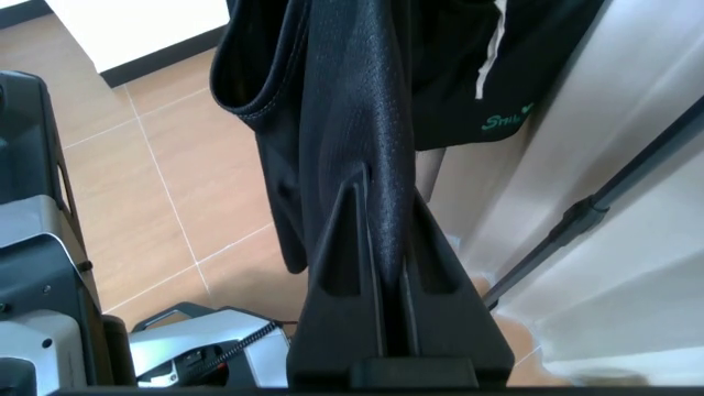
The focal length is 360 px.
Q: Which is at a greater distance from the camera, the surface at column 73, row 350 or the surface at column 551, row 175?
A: The surface at column 551, row 175
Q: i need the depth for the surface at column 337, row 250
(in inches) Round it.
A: Roughly 4 inches
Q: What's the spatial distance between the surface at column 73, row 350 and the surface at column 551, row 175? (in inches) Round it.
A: Roughly 30 inches
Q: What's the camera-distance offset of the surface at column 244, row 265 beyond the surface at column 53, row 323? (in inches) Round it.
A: Roughly 35 inches
